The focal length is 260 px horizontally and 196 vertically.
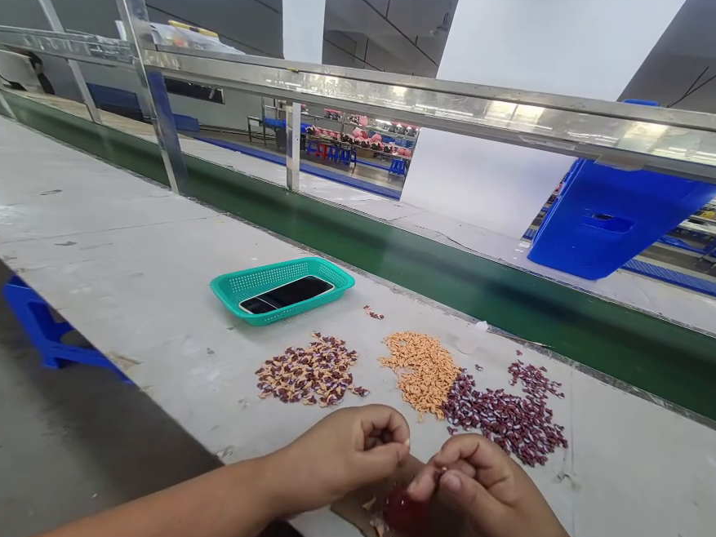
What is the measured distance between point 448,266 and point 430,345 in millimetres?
373

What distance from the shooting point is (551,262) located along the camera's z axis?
0.849m

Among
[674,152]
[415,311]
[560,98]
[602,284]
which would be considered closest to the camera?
[674,152]

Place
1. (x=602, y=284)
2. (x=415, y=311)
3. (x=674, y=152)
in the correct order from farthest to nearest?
(x=602, y=284), (x=415, y=311), (x=674, y=152)

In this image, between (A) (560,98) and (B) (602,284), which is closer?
(A) (560,98)

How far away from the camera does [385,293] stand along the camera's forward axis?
57.1cm

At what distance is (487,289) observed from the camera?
0.654 meters

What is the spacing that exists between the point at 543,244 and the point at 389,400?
0.853m

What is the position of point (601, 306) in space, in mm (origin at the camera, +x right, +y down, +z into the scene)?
(712, 151, 649)

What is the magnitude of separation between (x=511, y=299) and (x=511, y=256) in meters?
0.343

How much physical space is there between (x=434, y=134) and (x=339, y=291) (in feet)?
3.912

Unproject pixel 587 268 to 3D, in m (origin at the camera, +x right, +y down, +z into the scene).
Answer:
(0.825, 0.001, 0.799)

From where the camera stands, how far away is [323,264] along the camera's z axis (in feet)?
1.947

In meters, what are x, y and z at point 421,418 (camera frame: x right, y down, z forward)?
(0.084, 0.260, 0.339)

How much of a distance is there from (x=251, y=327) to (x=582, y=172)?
38.21 inches

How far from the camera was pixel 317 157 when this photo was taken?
566.1 cm

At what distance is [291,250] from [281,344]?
1.150 ft

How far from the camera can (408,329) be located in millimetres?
478

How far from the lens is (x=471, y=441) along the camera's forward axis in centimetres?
20.9

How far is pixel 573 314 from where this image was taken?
59.0cm

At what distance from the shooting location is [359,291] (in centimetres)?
57.3
